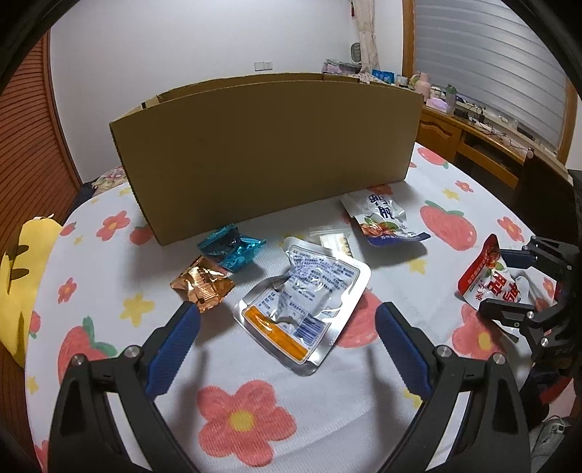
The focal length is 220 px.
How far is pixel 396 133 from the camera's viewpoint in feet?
0.67

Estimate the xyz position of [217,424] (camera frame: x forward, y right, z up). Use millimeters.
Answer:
(87, -39, -100)

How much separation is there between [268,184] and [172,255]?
4.13 inches

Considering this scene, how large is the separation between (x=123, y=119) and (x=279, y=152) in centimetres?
12.3

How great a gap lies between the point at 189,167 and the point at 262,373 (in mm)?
147

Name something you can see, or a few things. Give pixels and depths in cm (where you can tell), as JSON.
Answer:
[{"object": "blue-and-white pouch", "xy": [382, 218], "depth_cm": 18.0}, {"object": "yellow cloth", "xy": [25, 269]}, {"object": "flowered tablecloth", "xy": [236, 411], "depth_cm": 9.4}, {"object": "copper wrapper", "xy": [202, 287], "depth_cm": 12.8}, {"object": "open cardboard box", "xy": [269, 145], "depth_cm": 16.3}, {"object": "teal wrapper", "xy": [231, 249], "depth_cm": 16.1}]

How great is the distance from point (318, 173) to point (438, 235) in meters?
0.14

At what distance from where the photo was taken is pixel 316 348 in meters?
0.12

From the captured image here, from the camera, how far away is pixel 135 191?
0.14 meters

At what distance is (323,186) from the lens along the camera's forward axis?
217mm

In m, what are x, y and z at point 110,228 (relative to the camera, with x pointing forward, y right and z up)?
(0.208, -0.217, 0.016)

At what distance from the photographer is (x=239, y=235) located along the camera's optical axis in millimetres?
165

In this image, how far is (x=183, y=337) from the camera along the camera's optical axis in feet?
0.29

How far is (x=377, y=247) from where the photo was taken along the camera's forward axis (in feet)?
0.59

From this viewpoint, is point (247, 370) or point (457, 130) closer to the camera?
point (247, 370)

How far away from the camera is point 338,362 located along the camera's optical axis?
11.5 centimetres

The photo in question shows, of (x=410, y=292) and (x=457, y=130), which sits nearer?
(x=410, y=292)

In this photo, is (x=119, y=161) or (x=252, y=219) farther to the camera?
(x=119, y=161)
